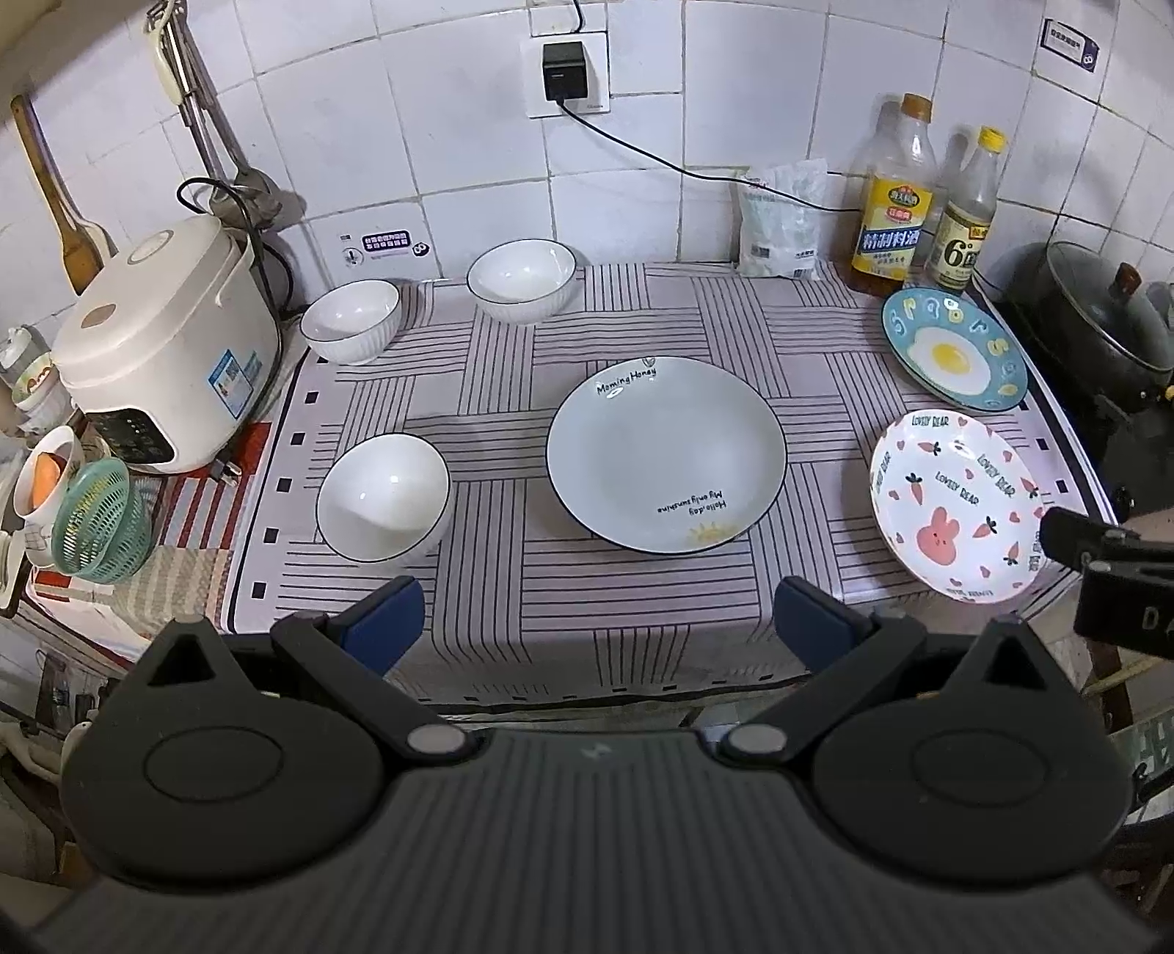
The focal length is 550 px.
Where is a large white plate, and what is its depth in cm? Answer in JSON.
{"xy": [666, 455], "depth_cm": 47.7}
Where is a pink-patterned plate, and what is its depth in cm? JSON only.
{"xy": [955, 498], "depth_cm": 42.2}
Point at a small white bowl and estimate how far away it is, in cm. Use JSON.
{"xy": [519, 282], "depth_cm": 59.5}
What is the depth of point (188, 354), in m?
0.411
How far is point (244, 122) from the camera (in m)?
0.433
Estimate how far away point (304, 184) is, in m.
0.516
